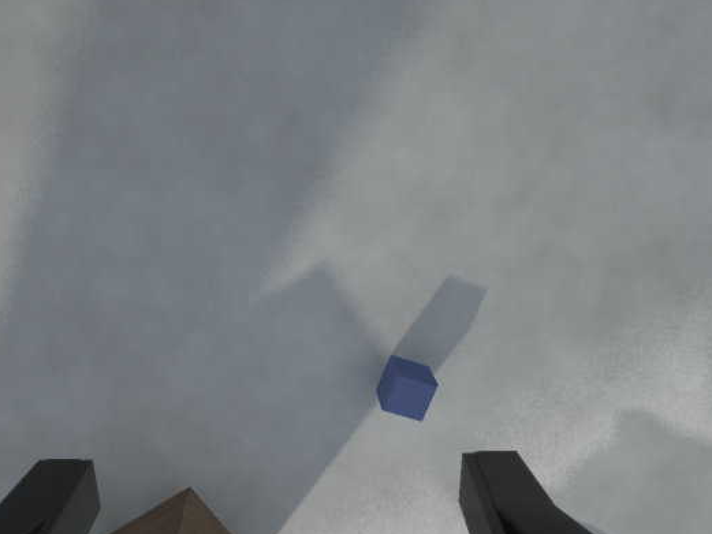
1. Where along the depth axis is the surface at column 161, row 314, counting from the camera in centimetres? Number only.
25.5
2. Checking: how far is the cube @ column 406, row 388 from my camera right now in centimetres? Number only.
25.8
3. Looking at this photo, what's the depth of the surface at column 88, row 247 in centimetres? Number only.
24.2
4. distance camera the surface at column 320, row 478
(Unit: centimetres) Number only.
29.0
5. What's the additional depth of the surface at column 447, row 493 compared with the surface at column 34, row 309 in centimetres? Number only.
5.5
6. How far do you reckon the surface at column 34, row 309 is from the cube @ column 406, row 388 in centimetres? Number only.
17.2
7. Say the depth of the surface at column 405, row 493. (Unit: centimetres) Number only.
29.9
